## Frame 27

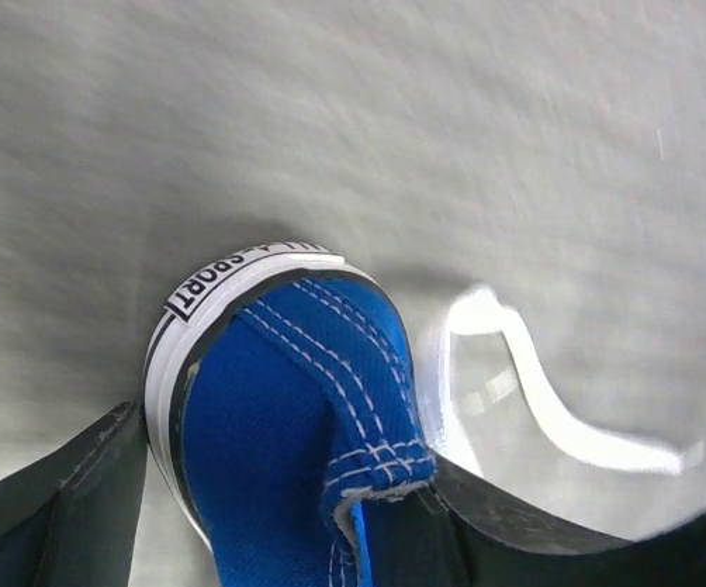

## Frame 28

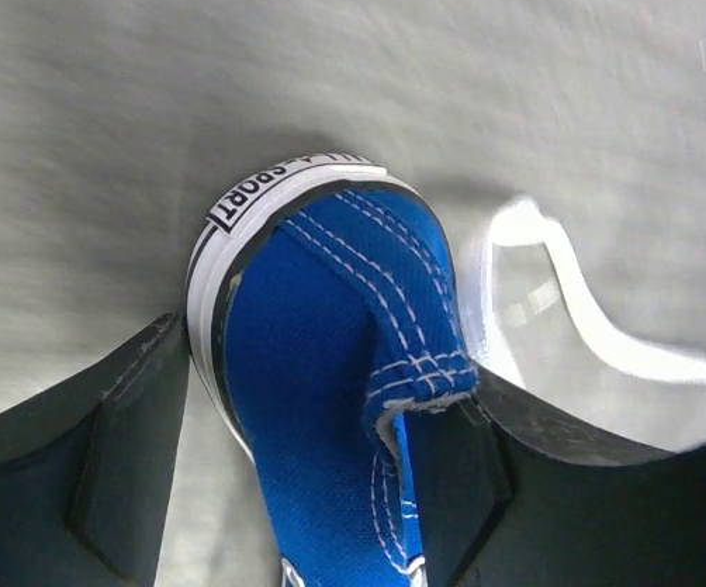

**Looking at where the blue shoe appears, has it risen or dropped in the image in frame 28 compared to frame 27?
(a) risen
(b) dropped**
a

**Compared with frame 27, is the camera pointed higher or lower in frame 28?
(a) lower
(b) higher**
a

